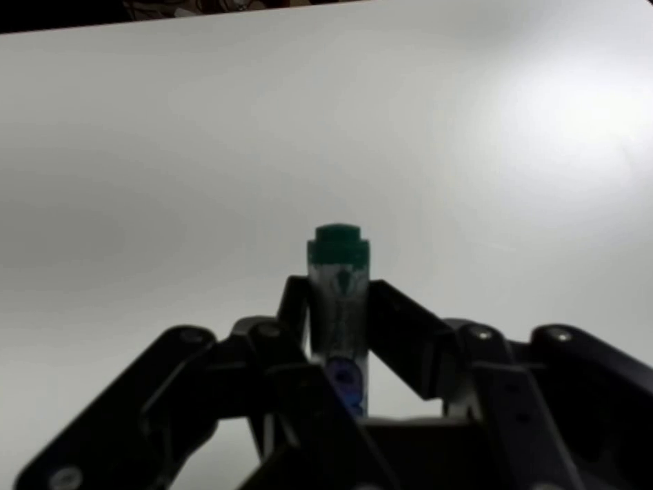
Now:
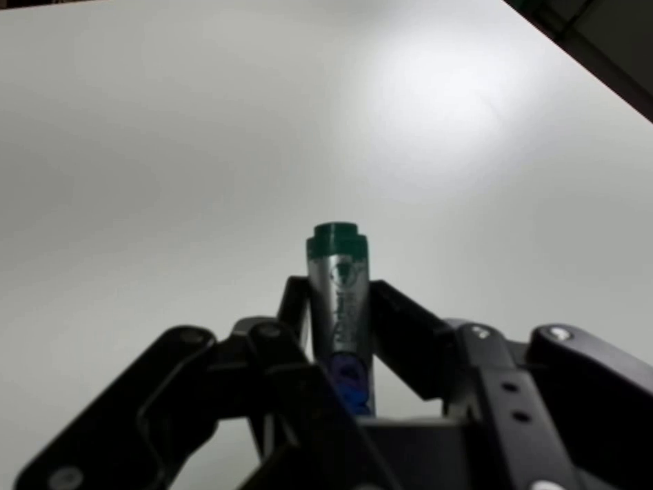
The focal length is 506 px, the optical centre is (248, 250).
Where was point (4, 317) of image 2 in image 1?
[96, 310]
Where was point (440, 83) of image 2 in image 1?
[568, 121]
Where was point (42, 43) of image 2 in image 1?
[167, 57]
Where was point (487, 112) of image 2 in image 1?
[619, 160]
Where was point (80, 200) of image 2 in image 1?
[175, 211]
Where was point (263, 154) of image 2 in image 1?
[355, 183]
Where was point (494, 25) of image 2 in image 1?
[652, 57]
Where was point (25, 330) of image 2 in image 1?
[110, 324]
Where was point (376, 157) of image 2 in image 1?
[474, 198]
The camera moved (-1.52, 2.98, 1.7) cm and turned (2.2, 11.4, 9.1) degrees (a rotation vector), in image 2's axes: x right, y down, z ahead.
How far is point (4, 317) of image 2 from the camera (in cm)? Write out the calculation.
Match in image 1: (96, 310)
Lens distortion: small
Without the rotation = (96, 310) rotated by (-2.2, -11.4, -9.1) degrees = (-9, 370)
Parallax in y = 370 - 317 = 53 px
Pixels from centre = 370 - 250 = 120 px
Depth = (focal length * move down - pixels from centre * move ahead) / parallax = (506 * 2.98 - 120 * 1.7) / 53 = (1507.88 - 204) / 53 = 1303.88 / 53 = 24.6 cm
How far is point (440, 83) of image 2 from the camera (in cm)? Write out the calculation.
Match in image 1: (568, 121)
Lens distortion: small
Without the rotation = (568, 121) rotated by (-2.2, -11.4, -9.1) degrees = (420, 116)
Parallax in y = 116 - 83 = 33 px
Pixels from centre = 116 - 250 = -134 px
Depth = (focal length * move down - pixels from centre * move ahead) / parallax = (506 * 2.98 - (-134) * 1.7) / 33 = (1507.88 - (-227.8)) / 33 = 1735.68 / 33 = 52.6 cm
